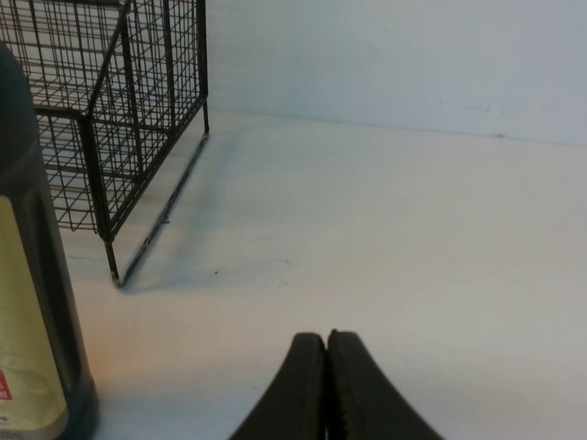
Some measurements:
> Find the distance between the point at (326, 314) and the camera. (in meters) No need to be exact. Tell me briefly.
Depth: 0.35 m.
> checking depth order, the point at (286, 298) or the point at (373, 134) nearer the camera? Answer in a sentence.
The point at (286, 298) is in front.
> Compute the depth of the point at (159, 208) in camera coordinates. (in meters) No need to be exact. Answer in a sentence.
It's 0.44 m away.
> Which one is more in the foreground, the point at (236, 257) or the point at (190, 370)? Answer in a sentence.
That would be the point at (190, 370).
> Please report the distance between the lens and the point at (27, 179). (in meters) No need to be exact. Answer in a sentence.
I'd say 0.19 m.
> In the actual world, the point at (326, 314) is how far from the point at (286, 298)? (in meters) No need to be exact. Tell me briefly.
Roughly 0.03 m in a straight line.
